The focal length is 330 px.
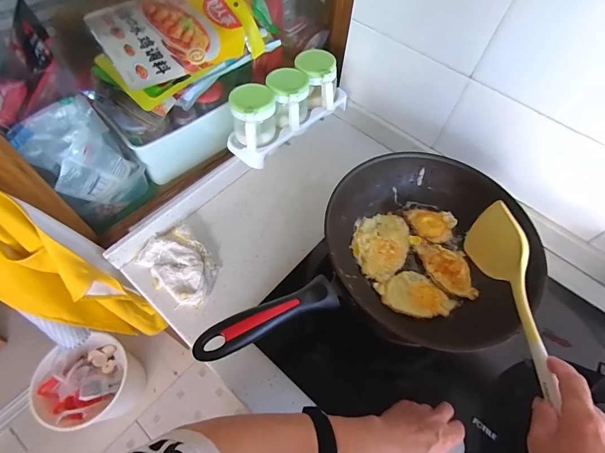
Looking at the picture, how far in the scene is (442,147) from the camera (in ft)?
2.245

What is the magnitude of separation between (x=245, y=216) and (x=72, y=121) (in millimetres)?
313

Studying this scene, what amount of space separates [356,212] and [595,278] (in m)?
0.466

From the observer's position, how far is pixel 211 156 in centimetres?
71.2

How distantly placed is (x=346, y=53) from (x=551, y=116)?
391 mm

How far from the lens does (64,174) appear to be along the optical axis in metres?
0.480

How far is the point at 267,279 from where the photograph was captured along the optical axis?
23.36 inches

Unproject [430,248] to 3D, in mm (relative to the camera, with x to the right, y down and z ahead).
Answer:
(209, 35, 540)

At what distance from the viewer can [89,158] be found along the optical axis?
1.656 feet

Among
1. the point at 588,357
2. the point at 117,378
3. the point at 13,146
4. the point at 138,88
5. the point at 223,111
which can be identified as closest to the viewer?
the point at 13,146

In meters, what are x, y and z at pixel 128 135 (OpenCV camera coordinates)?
(-0.300, -0.158, 0.575)

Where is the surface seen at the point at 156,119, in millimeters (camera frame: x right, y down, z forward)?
(-238, -174, 540)

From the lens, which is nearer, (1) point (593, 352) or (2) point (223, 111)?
(2) point (223, 111)

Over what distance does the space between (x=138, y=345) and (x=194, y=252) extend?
2.673 feet

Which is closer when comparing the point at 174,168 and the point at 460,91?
the point at 460,91

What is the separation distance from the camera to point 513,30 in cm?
48.1

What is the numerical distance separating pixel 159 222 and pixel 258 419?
390mm

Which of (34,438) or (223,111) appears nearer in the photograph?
(223,111)

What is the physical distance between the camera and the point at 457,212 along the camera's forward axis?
564mm

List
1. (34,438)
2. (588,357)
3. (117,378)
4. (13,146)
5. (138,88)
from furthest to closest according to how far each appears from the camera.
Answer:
(34,438), (117,378), (588,357), (138,88), (13,146)

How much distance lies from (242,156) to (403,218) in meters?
0.320

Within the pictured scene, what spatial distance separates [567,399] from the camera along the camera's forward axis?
0.944ft

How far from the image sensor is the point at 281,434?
332 millimetres
